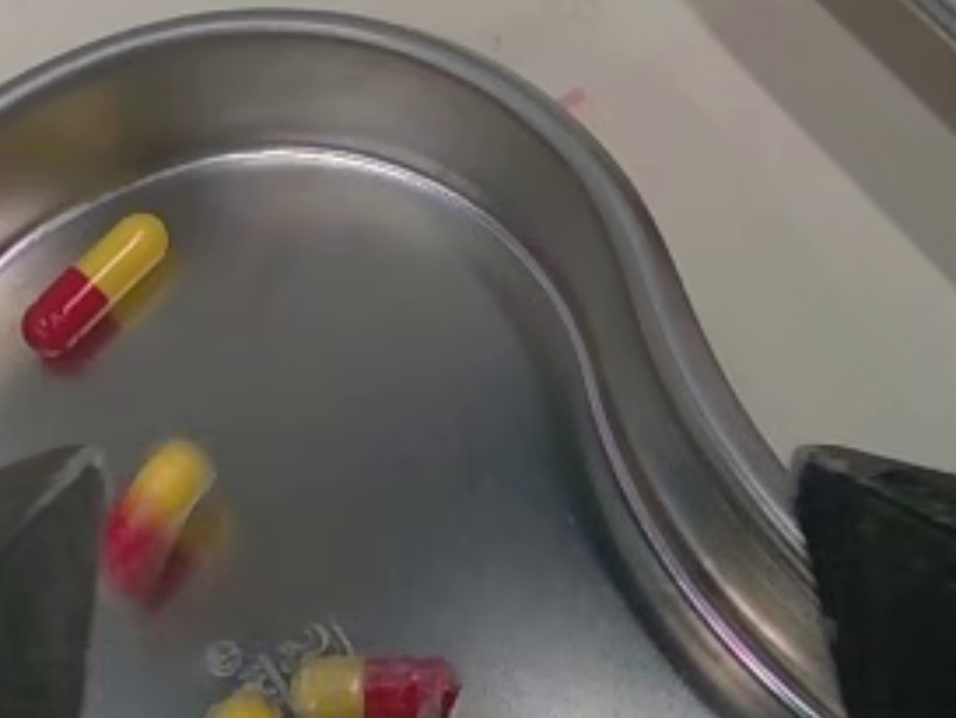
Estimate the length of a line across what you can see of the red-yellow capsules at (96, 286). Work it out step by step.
Real size ≈ 2.3 cm
Endpoints: (34, 349), (160, 223)
Size in pixels = sqrt((160 - 34)^2 + (349 - 223)^2) = 178 px
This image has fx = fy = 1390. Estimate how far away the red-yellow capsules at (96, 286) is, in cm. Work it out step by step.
Depth = focal length * real size / size in pixels = 1390 * 2.3 / 178 = 18.0 cm
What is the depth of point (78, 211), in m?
0.185
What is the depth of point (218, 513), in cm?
16.7
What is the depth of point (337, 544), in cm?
16.4
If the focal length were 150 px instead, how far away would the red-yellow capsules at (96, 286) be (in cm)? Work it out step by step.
Depth = focal length * real size / size in pixels = 150 * 2.3 / 178 = 1.9 cm
